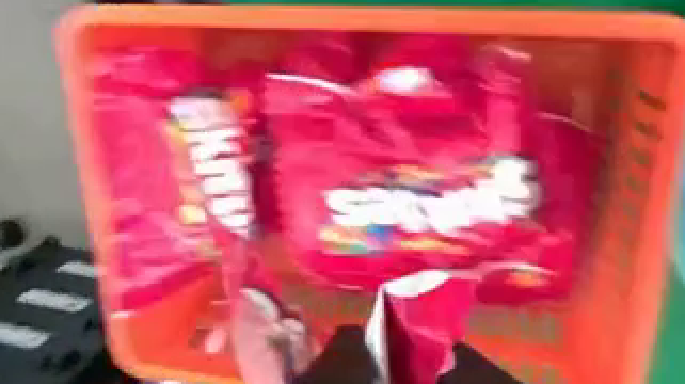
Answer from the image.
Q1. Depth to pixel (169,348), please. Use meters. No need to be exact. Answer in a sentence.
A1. Pixel (169,348) sits about 0.22 m away.

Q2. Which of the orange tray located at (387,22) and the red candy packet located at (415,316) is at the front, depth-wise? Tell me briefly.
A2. The red candy packet, by the look of it.

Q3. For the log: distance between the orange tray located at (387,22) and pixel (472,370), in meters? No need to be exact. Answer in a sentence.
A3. It's about 0.09 m.

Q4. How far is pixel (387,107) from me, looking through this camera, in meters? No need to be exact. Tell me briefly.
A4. Approximately 0.18 m.

